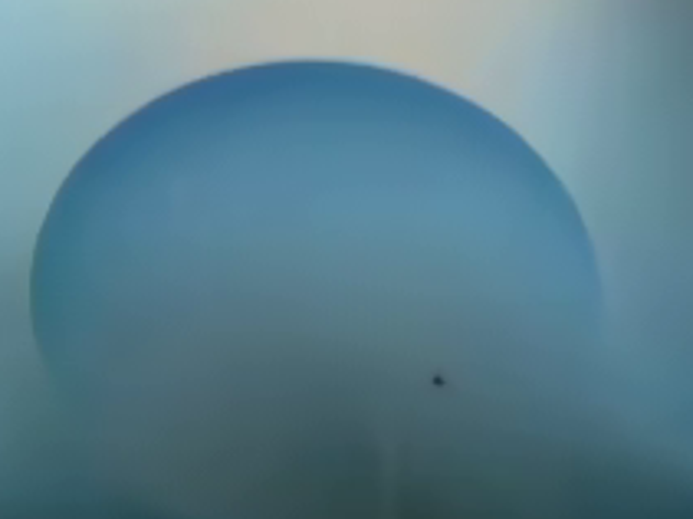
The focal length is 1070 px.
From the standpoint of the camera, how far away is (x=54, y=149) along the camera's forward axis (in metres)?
0.072

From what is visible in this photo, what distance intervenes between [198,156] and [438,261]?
1.9 centimetres

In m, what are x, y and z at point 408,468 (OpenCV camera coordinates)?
(0.005, 0.016, 0.085)

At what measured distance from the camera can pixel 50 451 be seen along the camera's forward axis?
3.26 inches

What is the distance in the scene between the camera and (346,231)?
0.075 metres

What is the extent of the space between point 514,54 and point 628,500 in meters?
0.039

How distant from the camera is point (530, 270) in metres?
0.077

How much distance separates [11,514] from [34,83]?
36 millimetres

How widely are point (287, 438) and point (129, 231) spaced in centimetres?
2.1

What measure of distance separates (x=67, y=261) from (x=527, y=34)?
0.035 m

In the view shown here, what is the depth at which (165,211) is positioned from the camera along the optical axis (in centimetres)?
7.4

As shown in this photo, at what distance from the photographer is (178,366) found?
0.080 metres

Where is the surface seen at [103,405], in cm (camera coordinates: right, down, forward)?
(-1.8, 1.1, 8.1)

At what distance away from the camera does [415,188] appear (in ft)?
0.242

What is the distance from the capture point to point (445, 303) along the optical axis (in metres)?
0.078

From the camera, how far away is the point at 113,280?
76 mm

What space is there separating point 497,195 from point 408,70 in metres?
0.011

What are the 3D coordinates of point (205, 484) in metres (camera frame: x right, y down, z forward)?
(-0.011, 0.018, 0.085)
